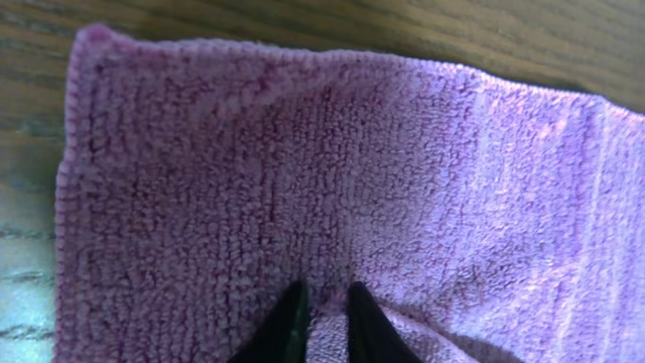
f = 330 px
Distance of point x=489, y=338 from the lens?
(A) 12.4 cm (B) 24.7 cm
A
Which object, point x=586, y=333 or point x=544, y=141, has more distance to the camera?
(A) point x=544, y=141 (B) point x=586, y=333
B
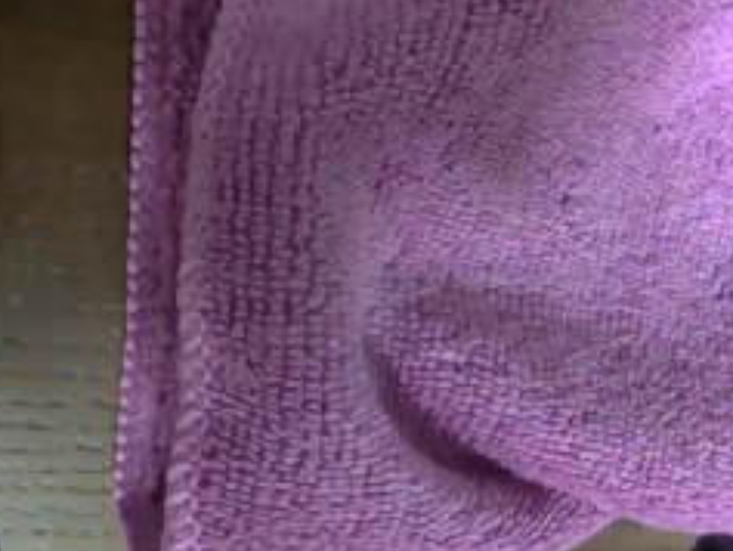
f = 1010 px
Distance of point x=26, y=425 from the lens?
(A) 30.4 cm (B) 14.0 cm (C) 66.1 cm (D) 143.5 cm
B
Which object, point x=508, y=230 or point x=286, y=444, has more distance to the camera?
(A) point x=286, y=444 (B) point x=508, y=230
B
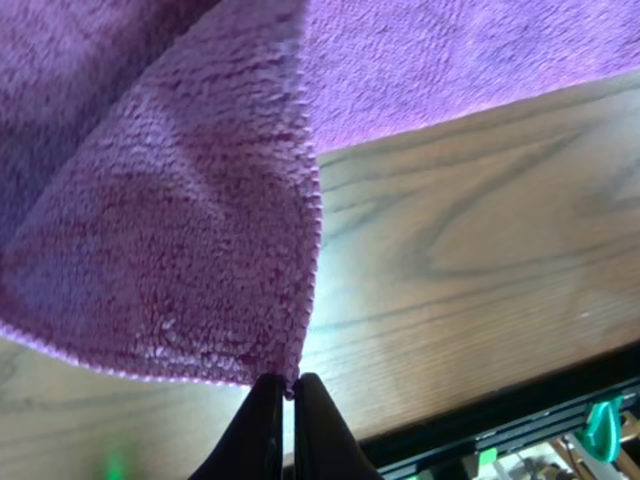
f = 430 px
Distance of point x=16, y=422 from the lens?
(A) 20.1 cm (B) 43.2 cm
A
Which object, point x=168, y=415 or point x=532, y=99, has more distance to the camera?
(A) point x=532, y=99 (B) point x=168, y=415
B
